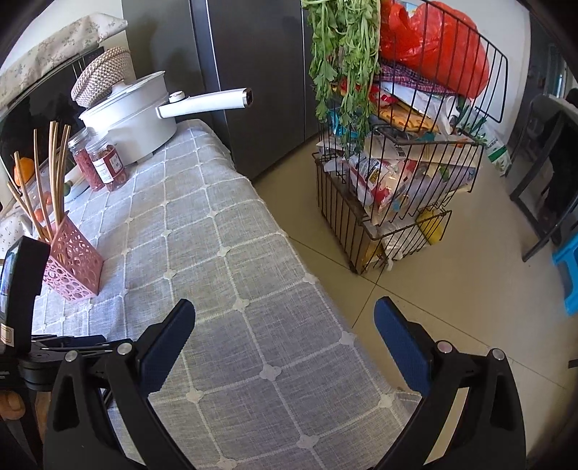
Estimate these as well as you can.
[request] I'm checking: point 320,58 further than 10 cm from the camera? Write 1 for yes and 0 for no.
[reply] 1
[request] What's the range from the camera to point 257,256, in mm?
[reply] Its depth is about 239 mm.
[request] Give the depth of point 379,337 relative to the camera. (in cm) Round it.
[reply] Around 47 cm.
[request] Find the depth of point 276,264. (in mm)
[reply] Estimated at 231 mm.
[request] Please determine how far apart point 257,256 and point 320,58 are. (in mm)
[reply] 262 mm
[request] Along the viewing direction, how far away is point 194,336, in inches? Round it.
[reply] Maybe 7 in.
